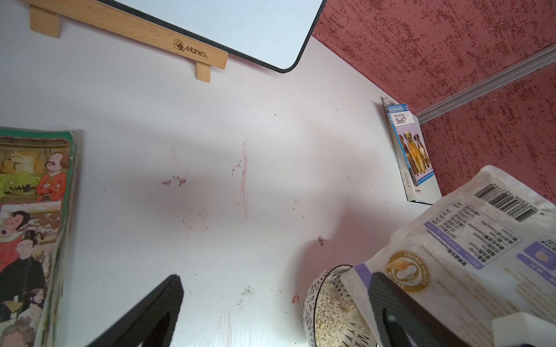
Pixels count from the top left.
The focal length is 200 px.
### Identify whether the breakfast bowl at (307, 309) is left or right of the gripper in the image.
I'd say right.

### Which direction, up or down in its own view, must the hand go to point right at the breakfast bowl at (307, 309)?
Down, in the image.

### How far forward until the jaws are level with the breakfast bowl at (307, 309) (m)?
0.075 meters from the fingertips.

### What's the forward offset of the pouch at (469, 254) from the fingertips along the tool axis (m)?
About 0.072 meters, forward only.

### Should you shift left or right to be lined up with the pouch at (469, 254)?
Easy: right.

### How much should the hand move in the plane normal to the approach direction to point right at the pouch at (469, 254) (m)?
The gripper should go 0.188 meters right and 0.064 meters down.

